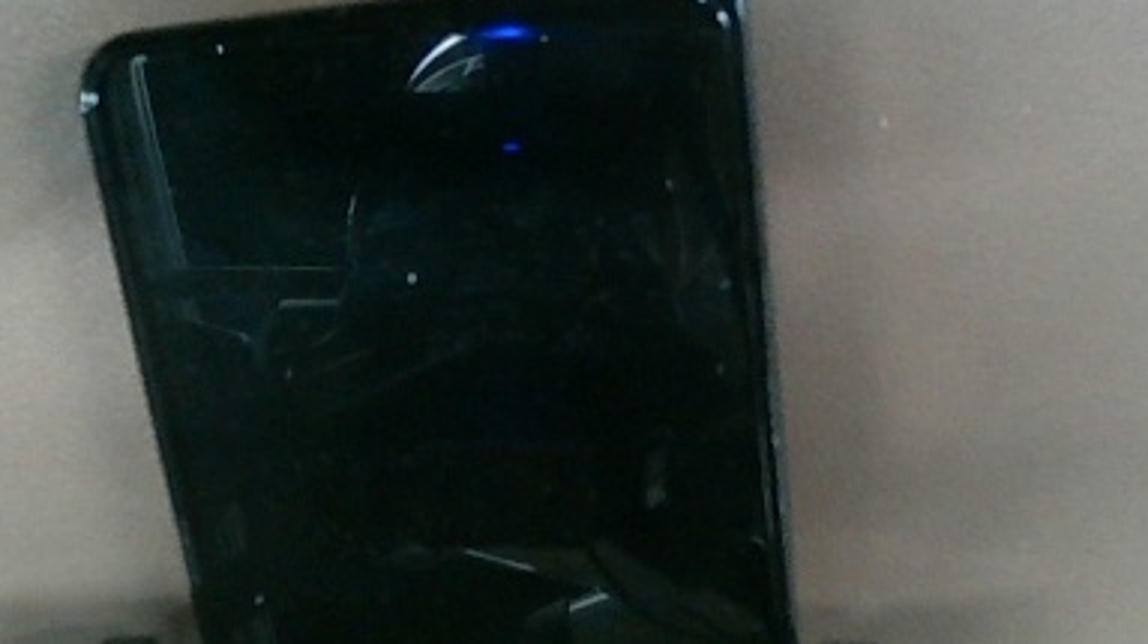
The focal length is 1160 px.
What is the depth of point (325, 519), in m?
0.131
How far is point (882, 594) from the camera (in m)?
0.152
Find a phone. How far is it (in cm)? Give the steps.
Pixel: (442, 342)
Opposite edges: (175, 515), (778, 461)
Size in the image = sqrt((778 - 175)^2 + (515 - 461)^2) = 605 px
Actual size ≈ 6.8 cm
Distance = focal length * actual size / size in the image = 1160 * 6.8 / 605 = 13.0 cm
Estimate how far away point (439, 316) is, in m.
0.125
